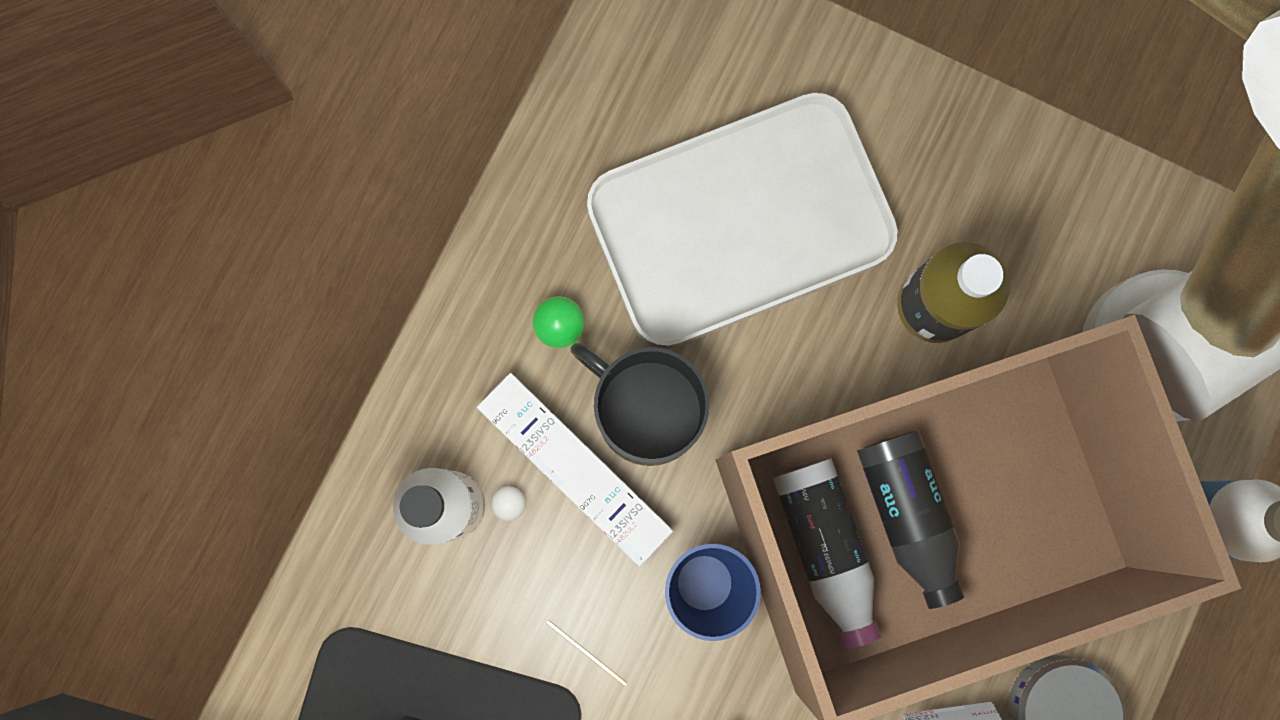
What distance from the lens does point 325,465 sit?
166.2 centimetres

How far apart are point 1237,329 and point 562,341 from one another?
49.6 centimetres

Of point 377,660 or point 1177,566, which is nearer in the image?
point 1177,566

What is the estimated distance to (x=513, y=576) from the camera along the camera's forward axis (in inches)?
39.04

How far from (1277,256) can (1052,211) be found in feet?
1.020

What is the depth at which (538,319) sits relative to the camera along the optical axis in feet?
3.213

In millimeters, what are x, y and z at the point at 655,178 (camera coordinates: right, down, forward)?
(13, -155, 1028)

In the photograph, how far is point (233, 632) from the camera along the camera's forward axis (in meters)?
1.636

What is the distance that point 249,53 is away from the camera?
5.038ft

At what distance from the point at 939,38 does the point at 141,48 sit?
3.513 feet

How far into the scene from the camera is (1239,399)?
3.320ft

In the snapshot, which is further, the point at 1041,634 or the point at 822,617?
the point at 822,617

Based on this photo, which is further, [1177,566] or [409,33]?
[409,33]

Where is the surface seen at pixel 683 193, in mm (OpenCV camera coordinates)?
(37, -142, 1026)

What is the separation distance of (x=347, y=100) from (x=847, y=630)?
3.699 ft

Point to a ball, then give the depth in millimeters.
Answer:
(558, 322), 973 millimeters

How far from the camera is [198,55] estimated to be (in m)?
1.488

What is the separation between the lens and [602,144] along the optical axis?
1.034m
